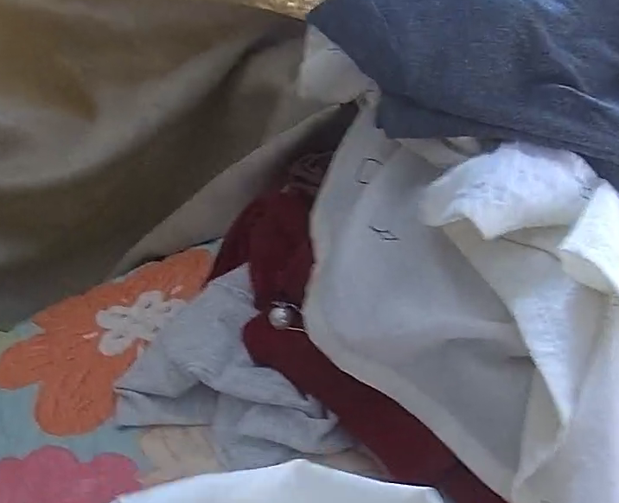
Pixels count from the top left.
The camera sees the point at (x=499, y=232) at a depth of 23.5 cm.
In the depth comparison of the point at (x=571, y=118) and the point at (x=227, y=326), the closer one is the point at (x=571, y=118).
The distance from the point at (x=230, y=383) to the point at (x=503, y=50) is 20.1 cm.
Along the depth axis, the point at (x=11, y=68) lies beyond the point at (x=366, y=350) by 25.7 cm.
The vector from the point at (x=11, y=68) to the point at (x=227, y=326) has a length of 35.0 cm.
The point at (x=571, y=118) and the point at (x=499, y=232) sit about 7.3 cm from each other.
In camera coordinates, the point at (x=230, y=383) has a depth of 29.9 cm.
